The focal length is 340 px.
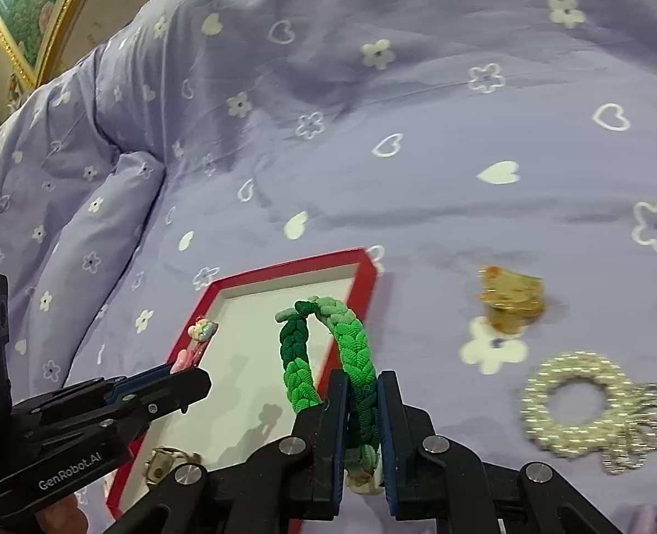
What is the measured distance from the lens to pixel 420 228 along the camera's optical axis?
0.280 m

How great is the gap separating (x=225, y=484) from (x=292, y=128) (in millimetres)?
481

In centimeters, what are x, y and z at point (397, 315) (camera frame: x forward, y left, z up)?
(24.1, -5.0, -3.5)

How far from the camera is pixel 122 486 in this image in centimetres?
24.0

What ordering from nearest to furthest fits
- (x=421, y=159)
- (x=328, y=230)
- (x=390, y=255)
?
(x=390, y=255), (x=421, y=159), (x=328, y=230)

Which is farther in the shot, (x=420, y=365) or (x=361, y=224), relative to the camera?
(x=361, y=224)

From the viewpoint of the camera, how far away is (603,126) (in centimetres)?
22.0

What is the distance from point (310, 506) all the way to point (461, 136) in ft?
1.108

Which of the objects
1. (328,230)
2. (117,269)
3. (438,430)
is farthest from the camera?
(117,269)

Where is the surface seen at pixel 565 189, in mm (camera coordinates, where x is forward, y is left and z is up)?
(211, -181, 64)

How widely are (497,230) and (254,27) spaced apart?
44.4 centimetres

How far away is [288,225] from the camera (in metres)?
0.425

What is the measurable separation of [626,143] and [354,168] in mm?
294

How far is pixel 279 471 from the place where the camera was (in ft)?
0.211

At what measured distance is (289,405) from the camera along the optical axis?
23.7cm

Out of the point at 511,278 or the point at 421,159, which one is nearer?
the point at 511,278

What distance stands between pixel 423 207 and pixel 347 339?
0.195 meters

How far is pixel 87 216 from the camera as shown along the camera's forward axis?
0.634m

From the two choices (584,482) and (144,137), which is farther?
(144,137)

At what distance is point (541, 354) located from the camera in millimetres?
161

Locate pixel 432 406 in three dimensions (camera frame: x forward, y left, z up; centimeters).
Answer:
(18.0, -6.0, -8.1)

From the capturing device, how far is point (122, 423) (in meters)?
0.123

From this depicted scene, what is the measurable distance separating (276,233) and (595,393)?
38.0 cm
